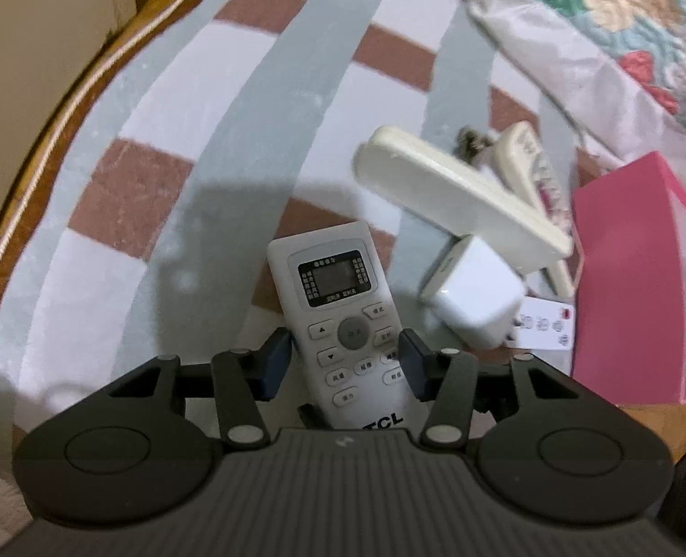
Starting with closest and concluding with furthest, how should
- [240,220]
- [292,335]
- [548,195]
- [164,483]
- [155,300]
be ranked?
[164,483], [292,335], [155,300], [240,220], [548,195]

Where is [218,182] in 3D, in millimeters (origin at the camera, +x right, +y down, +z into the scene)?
(-75, -57, 188)

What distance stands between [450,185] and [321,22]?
7.79 inches

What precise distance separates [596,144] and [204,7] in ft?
1.476

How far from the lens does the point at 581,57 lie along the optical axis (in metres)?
0.231

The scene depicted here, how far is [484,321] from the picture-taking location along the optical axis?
0.601ft

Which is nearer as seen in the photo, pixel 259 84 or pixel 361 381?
pixel 361 381

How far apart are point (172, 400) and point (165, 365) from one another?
1.7 centimetres

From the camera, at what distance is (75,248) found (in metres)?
0.155

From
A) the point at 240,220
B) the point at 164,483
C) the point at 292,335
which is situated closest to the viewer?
the point at 164,483

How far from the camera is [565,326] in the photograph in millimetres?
235

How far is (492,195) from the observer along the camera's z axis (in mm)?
170

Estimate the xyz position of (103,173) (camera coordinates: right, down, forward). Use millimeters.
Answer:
(-152, -64, 167)

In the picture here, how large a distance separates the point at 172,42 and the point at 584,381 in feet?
1.430

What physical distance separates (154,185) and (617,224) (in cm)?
35.3

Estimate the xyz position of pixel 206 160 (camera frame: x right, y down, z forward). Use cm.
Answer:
(-8.5, -7.2, 18.8)

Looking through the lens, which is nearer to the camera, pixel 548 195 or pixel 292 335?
pixel 292 335

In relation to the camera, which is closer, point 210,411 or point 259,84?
point 210,411

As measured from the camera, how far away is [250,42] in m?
0.212

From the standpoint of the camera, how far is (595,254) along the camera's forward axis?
9.43 inches

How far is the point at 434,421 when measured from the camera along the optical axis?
0.220 ft

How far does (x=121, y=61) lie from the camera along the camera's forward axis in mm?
180

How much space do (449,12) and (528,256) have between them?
26.1cm
